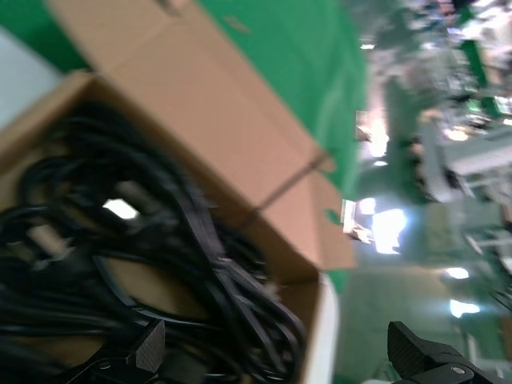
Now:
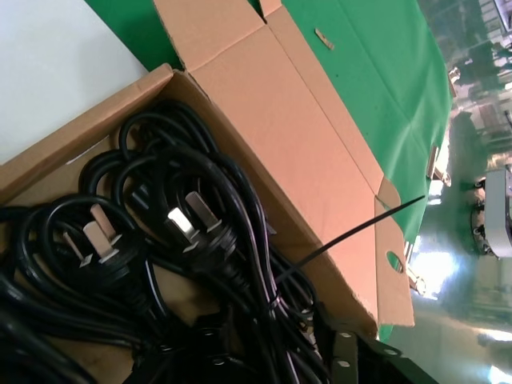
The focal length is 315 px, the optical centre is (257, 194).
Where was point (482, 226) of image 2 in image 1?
[423, 177]
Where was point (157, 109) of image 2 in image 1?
[78, 112]
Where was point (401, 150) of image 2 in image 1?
[327, 118]
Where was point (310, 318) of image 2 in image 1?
[264, 277]
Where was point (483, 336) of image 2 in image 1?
[441, 276]
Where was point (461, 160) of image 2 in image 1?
[396, 120]
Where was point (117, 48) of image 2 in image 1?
[27, 60]
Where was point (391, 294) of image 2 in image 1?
[332, 244]
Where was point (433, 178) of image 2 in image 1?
[359, 139]
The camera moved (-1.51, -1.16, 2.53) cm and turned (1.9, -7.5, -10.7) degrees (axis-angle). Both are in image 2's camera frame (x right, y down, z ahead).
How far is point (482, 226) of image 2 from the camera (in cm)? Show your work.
In image 1: (423, 177)
Lens distortion: small
With the camera's turn undone = (423, 177) rotated by (-1.9, 7.5, 10.7) degrees = (479, 224)
Shift in x = 479 - 482 = -3 px, too small to triangulate
Estimated depth ≈ 269.3 cm
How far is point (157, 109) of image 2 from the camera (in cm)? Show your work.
In image 1: (78, 112)
Lens distortion: small
With the camera's turn undone = (78, 112) rotated by (-1.9, 7.5, 10.7) degrees = (146, 102)
Shift in x = 146 - 157 = -11 px
Pixels from centre = 146 - 257 = -111 px
Depth = (focal length · move right - pixels from centre · move ahead) / shift = (315 · (-1.51) - (-111) · 2.53) / (-11) = (-475.65 - (-280.83)) / (-11) = -194.82 / (-11) = 17.7 cm
